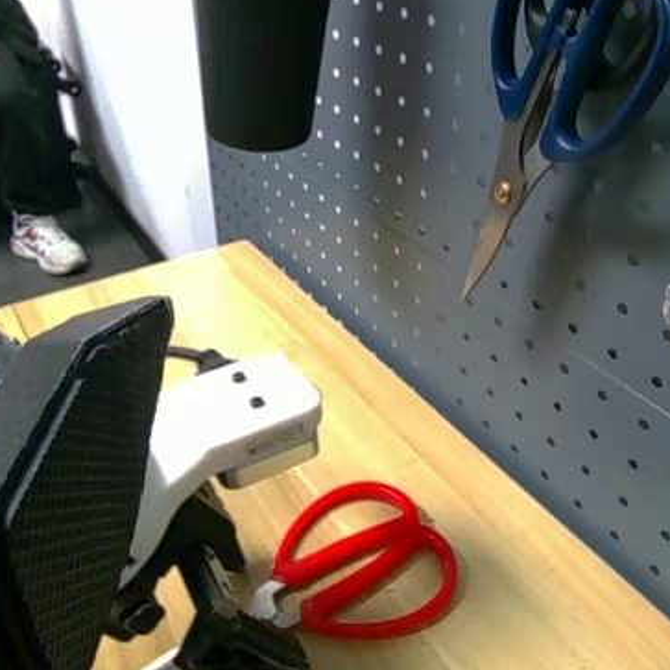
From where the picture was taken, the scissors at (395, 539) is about 388 mm away.
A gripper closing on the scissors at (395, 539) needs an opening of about 95 mm.
